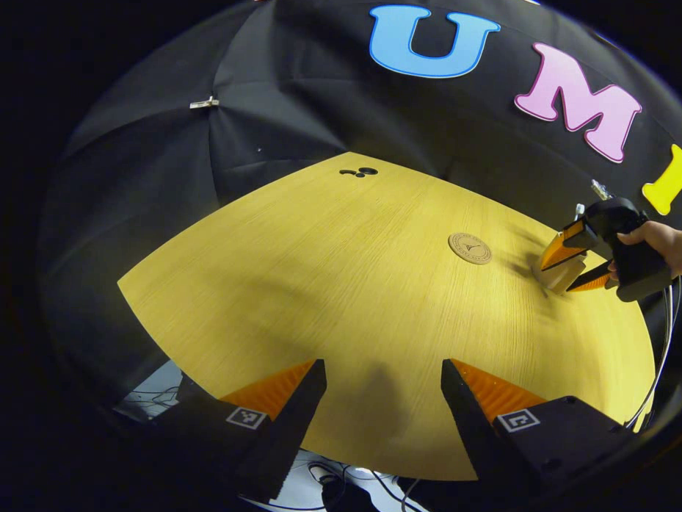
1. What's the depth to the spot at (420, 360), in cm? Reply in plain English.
I'd estimate 22.0 centimetres.
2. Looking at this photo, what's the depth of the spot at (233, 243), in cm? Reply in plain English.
It's roughly 33.8 centimetres from the lens.
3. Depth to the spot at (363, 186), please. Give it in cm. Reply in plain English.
53.5 centimetres from the camera.
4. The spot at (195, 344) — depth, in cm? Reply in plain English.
About 20.8 centimetres.
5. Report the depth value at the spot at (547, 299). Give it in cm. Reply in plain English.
I'd say 29.7 centimetres.
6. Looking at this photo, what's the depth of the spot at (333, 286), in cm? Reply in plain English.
About 29.5 centimetres from the camera.
